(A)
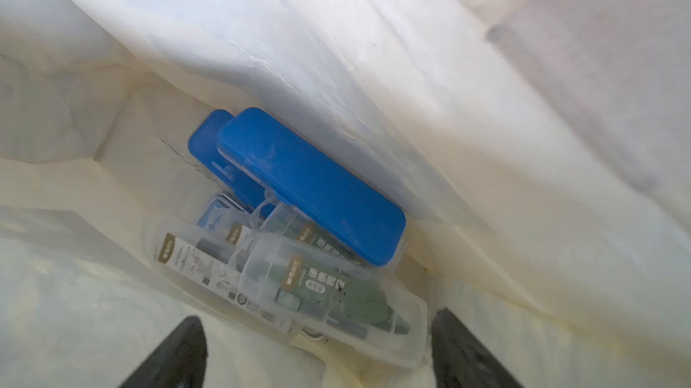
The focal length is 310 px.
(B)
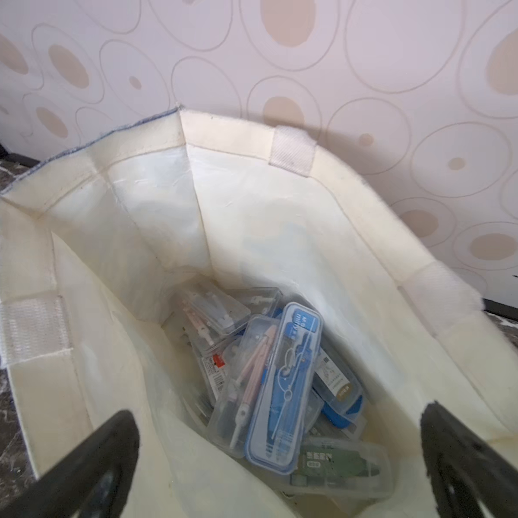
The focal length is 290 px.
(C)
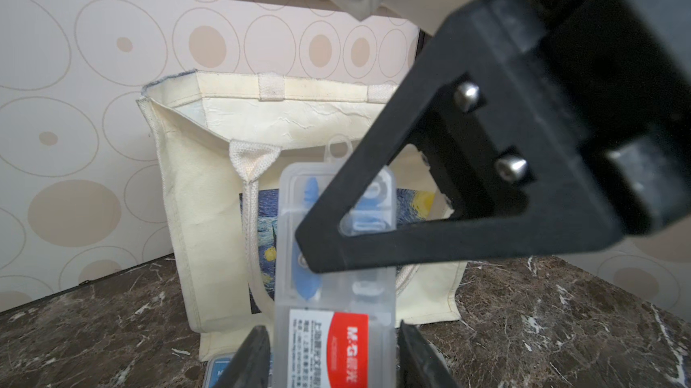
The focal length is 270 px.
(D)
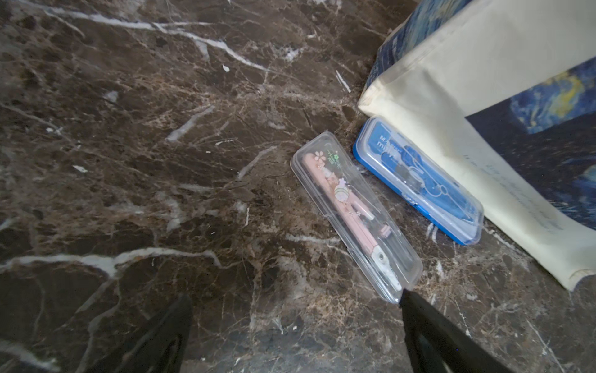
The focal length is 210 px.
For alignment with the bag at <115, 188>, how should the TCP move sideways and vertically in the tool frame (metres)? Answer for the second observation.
To aim the arm at the bag at <115, 188>, jog it 0.149m to the left and 0.023m up.
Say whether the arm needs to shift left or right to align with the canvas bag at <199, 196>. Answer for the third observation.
To center on the canvas bag at <199, 196>, the arm must translate left.
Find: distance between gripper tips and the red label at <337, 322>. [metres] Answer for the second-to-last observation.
Straight-line range from the fingertips to the red label at <337, 322>: 0.010m.
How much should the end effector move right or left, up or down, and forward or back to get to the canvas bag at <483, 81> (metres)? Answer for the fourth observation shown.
Relative to the gripper's fingertips, the canvas bag at <483, 81> is positioned 0.133m to the right, 0.083m up and 0.100m forward.
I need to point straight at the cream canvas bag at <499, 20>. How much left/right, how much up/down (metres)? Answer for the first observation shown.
Lining up the fingers on the cream canvas bag at <499, 20> means moving them 0.034m to the right and 0.082m up.
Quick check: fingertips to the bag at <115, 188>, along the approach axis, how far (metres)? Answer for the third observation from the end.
The along-axis distance from the fingertips to the bag at <115, 188> works out to 0.196m.
